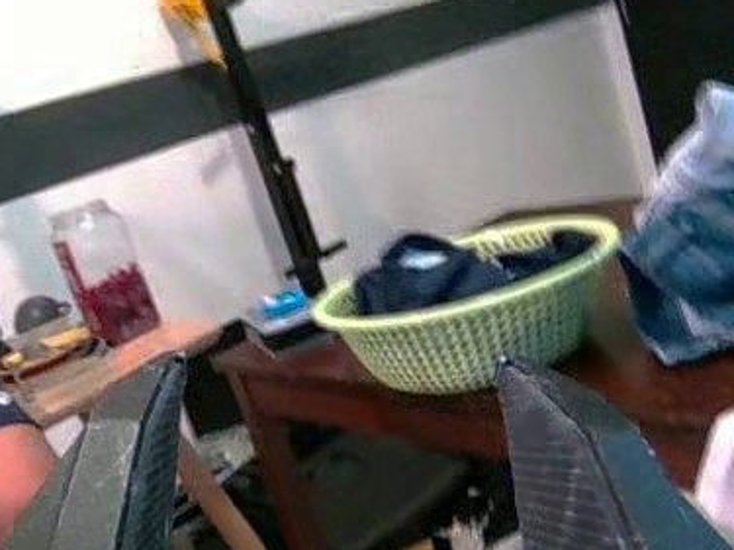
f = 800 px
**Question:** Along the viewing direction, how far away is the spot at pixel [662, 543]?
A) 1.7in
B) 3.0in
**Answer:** B

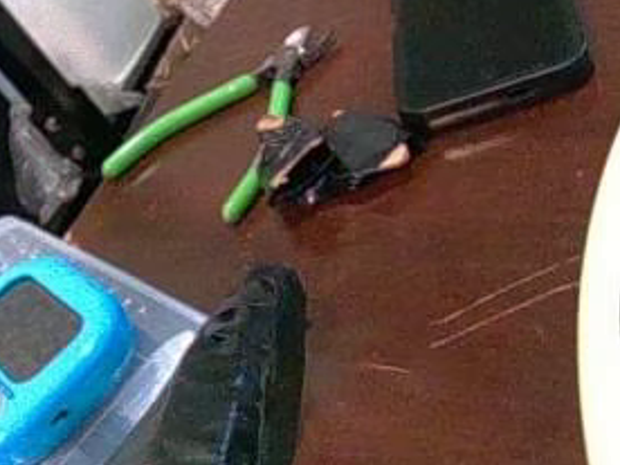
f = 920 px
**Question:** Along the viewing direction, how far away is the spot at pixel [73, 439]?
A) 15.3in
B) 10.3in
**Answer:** B

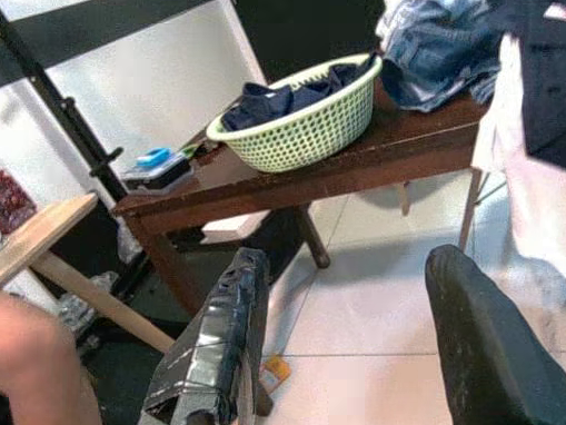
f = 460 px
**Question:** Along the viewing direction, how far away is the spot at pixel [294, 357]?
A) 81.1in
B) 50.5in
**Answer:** B

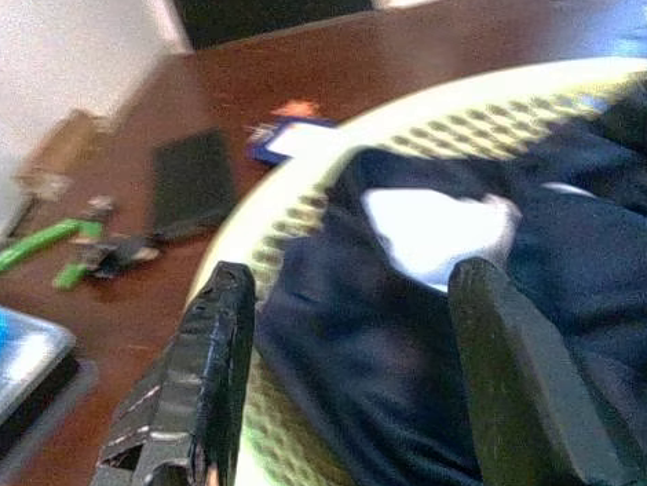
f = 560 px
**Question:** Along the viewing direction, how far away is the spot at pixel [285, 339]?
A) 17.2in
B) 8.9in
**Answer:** B

